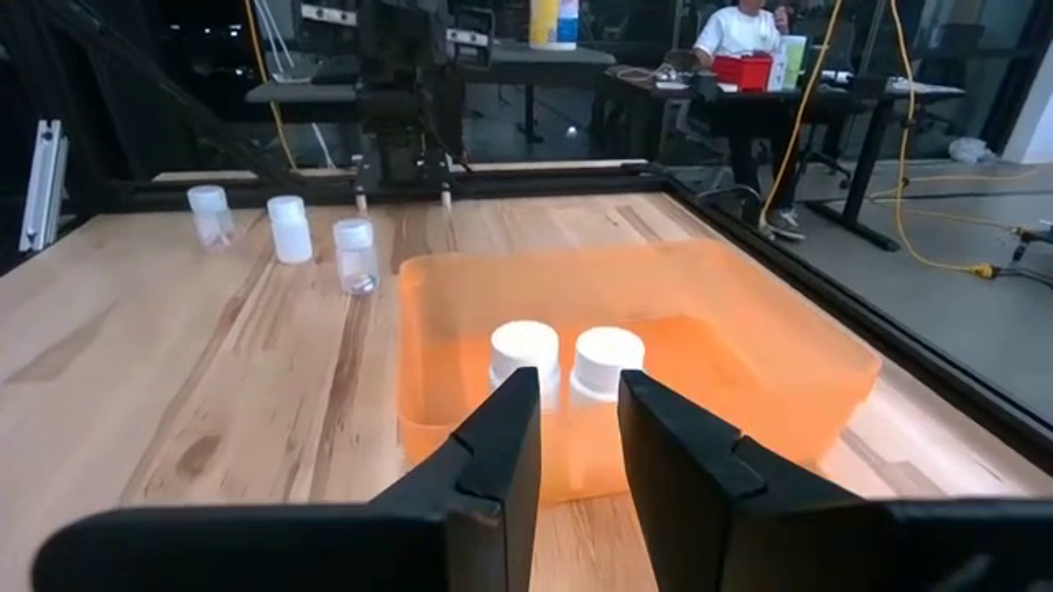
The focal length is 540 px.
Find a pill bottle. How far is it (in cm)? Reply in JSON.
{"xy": [206, 196], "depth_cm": 52.3}
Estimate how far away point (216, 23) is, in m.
3.027
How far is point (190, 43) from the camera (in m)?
3.037
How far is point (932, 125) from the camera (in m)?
3.787
